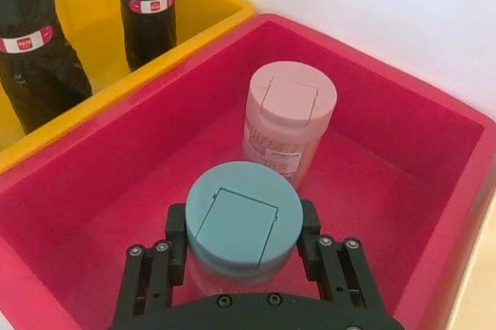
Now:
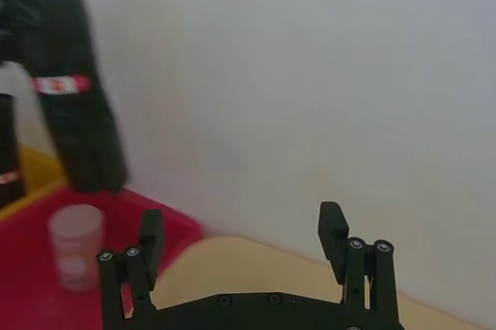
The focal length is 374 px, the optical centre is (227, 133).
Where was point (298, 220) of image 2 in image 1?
out of view
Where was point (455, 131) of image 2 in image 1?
out of view
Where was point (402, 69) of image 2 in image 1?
out of view
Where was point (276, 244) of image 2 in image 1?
out of view
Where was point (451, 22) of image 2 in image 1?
out of view
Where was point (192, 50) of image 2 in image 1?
out of view
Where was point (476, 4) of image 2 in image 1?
out of view
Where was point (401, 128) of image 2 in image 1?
out of view
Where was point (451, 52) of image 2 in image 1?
out of view
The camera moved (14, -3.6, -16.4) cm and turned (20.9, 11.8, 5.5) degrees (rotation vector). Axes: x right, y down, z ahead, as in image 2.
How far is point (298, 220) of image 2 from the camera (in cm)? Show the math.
In image 1: out of view, so can't triangulate
Depth by eye ≈ 35.5 cm
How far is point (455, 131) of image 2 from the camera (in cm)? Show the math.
In image 1: out of view, so can't triangulate
Depth by eye ≈ 26.8 cm
